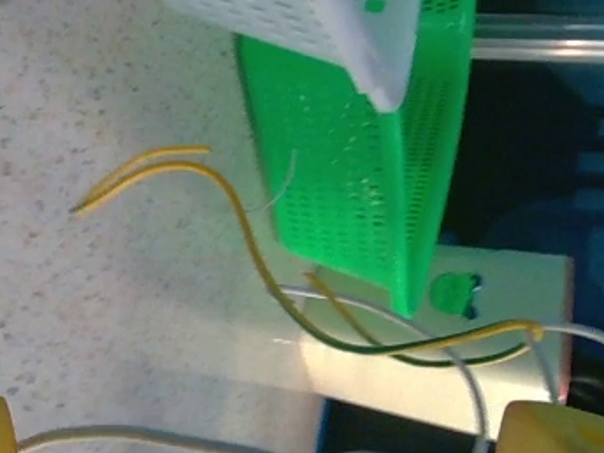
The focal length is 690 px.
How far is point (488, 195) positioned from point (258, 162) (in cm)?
41.9

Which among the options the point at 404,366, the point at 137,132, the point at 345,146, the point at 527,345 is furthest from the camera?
the point at 404,366

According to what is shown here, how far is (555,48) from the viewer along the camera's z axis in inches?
31.28

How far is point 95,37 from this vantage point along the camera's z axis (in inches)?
9.90

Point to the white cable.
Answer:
(192, 443)

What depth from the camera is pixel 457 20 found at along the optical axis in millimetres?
665

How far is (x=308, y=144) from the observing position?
391mm

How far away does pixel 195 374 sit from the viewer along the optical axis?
0.382m

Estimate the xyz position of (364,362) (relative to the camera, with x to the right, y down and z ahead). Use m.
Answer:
(0.049, 0.109, 0.567)

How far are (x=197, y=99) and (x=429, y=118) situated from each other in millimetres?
331

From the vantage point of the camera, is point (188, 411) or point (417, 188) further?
point (417, 188)

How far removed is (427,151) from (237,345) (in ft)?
0.839

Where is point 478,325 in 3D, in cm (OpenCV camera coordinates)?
(13.4, 7.5, 54.1)

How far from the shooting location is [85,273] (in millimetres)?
266

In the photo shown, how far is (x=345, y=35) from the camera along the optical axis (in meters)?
0.194

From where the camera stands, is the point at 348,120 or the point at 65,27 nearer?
the point at 65,27

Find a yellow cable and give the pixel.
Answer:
(239, 208)

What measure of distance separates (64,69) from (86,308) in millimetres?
95

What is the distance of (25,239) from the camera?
0.229 meters
